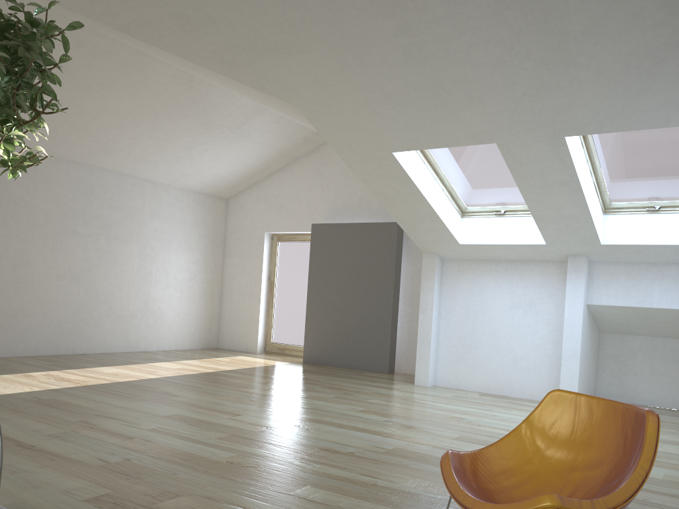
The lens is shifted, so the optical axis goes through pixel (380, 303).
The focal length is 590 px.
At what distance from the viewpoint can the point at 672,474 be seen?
3998 millimetres

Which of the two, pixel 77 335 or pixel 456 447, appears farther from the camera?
pixel 77 335

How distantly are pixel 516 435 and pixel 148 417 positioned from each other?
3.33 meters

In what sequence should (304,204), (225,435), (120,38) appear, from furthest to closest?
(304,204), (120,38), (225,435)

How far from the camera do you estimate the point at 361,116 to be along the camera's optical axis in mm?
5256

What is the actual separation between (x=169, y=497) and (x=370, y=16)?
3.37 meters

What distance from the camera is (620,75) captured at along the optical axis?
13.3 feet

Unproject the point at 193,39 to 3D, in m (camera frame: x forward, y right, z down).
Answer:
(4.85, -1.54, -2.18)

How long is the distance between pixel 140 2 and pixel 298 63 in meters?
1.29

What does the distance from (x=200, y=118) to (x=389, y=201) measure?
11.1 feet

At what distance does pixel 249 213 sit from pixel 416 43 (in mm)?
6901

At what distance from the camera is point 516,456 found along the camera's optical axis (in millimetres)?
2397

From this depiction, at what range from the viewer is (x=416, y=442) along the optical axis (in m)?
4.44

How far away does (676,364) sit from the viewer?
6.97 metres

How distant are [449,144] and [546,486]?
3.70 meters

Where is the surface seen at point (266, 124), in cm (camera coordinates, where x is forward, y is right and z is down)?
(879, -169, -266)

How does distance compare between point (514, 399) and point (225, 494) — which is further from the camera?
point (514, 399)

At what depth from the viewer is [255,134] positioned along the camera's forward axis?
29.4 feet

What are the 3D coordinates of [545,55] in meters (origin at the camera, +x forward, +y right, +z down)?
(4.06, 1.14, -1.71)

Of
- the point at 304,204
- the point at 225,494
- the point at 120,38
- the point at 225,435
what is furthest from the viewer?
the point at 304,204

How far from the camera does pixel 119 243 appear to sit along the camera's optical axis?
29.8 feet

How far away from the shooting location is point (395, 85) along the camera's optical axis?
4.75m

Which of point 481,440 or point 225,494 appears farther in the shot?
point 481,440
